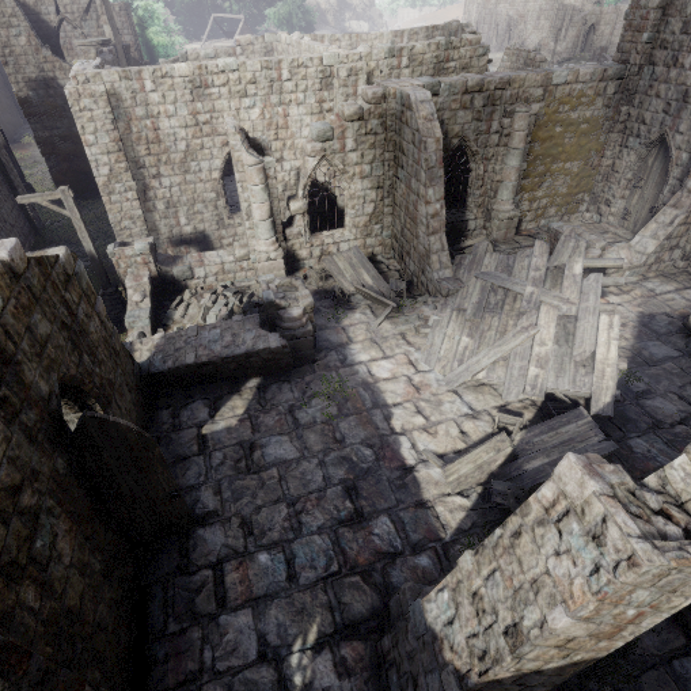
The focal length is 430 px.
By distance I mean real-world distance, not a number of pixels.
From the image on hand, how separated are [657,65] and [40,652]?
23.1 metres

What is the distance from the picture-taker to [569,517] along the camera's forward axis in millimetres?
4875

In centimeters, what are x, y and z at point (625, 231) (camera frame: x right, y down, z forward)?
(1204, -491, 1903)

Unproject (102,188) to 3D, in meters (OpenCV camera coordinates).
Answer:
(-9.36, -6.05, 16.62)

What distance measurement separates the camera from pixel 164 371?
38.3 ft

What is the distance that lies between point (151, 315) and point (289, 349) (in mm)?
5554

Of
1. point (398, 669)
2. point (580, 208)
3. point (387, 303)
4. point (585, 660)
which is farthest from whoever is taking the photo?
point (580, 208)

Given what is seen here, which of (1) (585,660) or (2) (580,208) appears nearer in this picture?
(1) (585,660)

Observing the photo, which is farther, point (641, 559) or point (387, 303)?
point (387, 303)

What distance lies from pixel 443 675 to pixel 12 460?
6.03 metres

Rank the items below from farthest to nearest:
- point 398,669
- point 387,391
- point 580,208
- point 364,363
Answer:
point 580,208 > point 364,363 > point 387,391 > point 398,669

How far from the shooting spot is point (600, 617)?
460 centimetres

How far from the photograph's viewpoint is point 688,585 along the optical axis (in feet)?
14.6

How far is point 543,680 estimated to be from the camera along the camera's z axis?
5471 mm

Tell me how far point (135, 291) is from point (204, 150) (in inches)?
262

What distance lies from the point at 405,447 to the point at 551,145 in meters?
14.4

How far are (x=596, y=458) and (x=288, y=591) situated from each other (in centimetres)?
578

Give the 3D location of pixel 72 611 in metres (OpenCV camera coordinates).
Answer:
(-3.56, 3.47, 5.55)

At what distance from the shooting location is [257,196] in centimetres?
1479

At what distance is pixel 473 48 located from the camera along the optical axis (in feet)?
60.1

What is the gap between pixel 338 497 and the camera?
9.42 meters

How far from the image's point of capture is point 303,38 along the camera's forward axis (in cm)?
2208

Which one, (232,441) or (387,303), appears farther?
(387,303)
